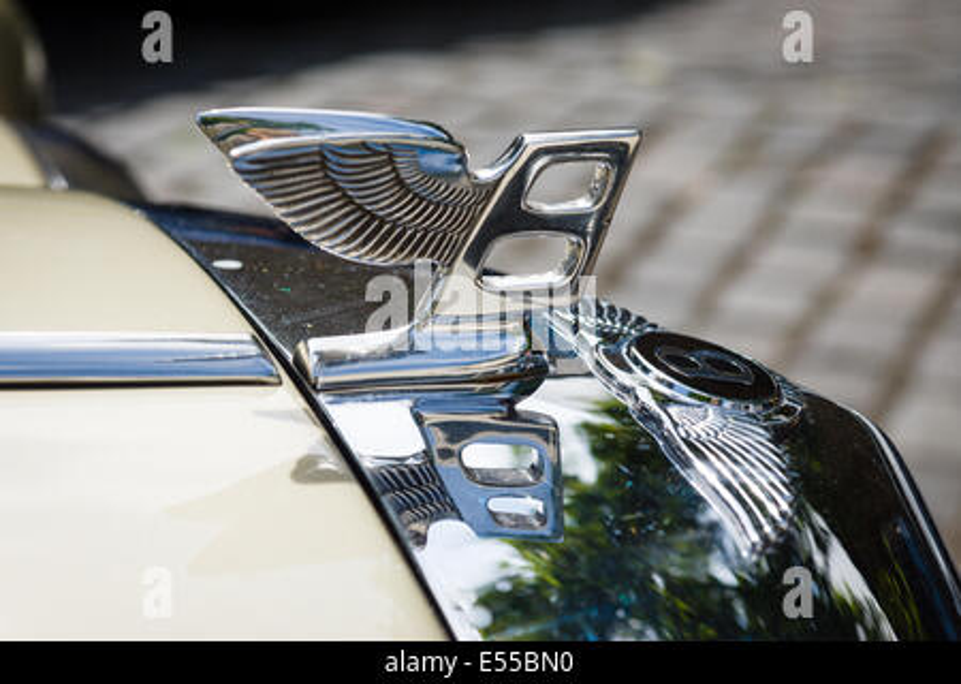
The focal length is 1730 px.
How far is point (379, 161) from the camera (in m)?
0.474
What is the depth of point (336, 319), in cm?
53.9
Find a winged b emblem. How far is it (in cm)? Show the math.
Pixel: (417, 187)
Endpoints: (203, 131), (609, 212)
Apparent span = sqrt((609 - 203)^2 + (212 - 131)^2) = 414 px
Actual span ≈ 11.5 cm
Distance = focal length * actual span / apparent span = 1730 * 11.5 / 414 = 48.1 cm
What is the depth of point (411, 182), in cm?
48.0
